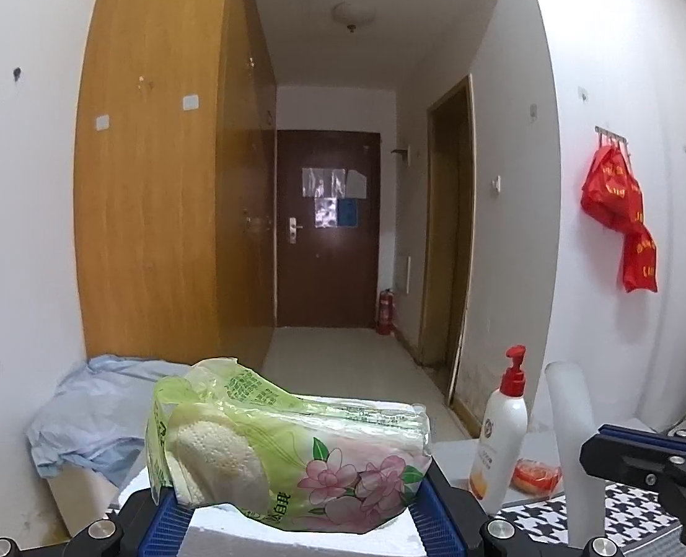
Question: Q: distance between the strip at pixel (571, 449) and the green flower-printed tissue pack at pixel (292, 455)?
1: 0.4 ft 2: 0.7 ft
Answer: 1

Question: Based on this photo, what's the distance between the spot at (222, 184) and the spot at (32, 298)?
1: 5.3 ft 2: 2.7 ft
Answer: 2

Question: What's the distance to the strip at pixel (571, 449) from the camera position?
1: 0.3 ft 2: 0.5 ft 3: 0.7 ft
Answer: 2

Question: Range to the green flower-printed tissue pack at pixel (292, 455)?
1: 0.3 ft 2: 0.6 ft
Answer: 1

Question: Distance, the spot at (446, 84) to the spot at (457, 400)?
1: 2.3 ft 2: 1.3 ft 3: 4.0 ft 4: 7.0 ft
Answer: 4

Question: How far off is the spot at (233, 341) from whoever took this picture?
1: 5.4 ft 2: 3.2 ft
Answer: 1

